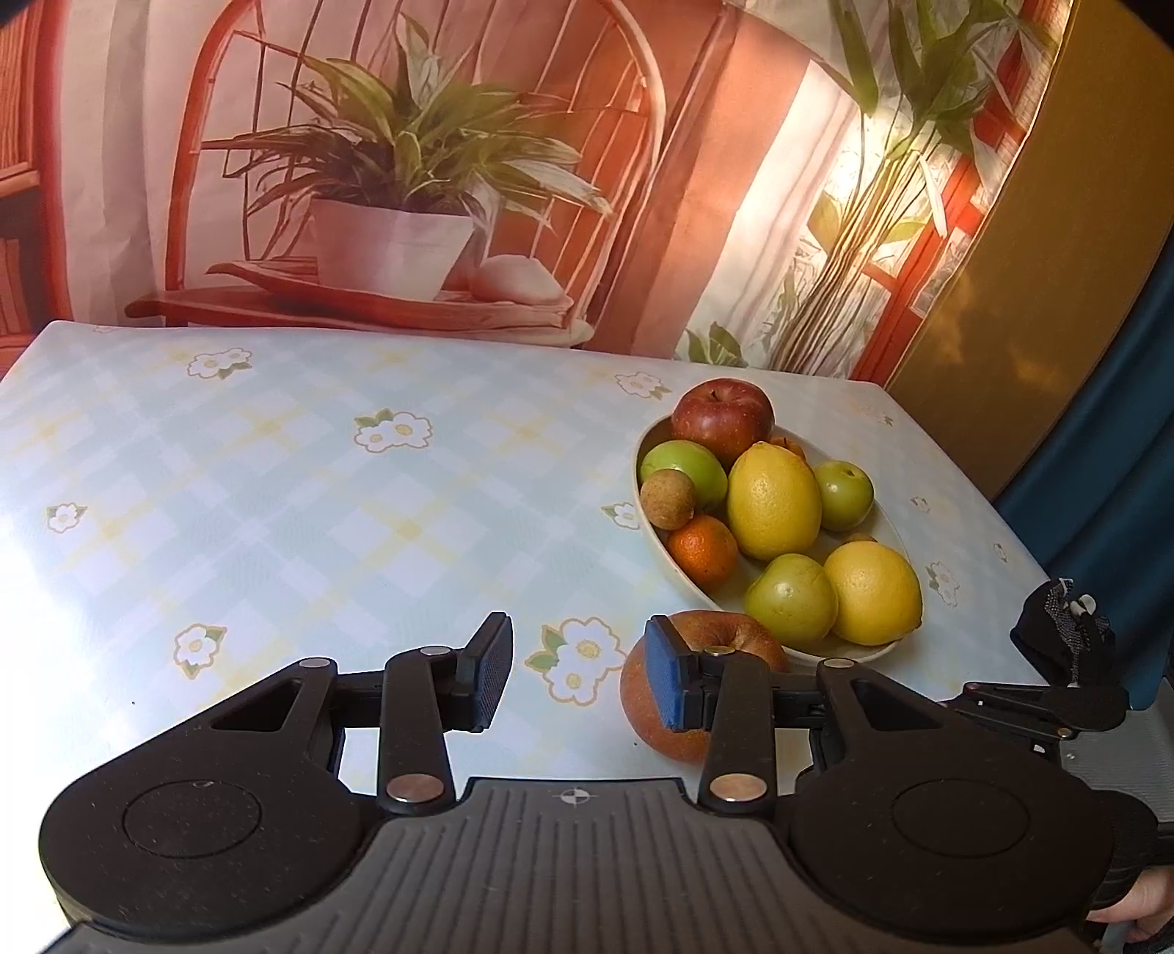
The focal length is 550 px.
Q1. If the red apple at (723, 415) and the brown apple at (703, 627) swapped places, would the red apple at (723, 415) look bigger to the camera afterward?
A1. yes

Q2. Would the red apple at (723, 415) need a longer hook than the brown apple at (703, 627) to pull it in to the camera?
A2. yes

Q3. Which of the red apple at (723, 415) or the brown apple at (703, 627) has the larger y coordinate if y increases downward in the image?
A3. the brown apple

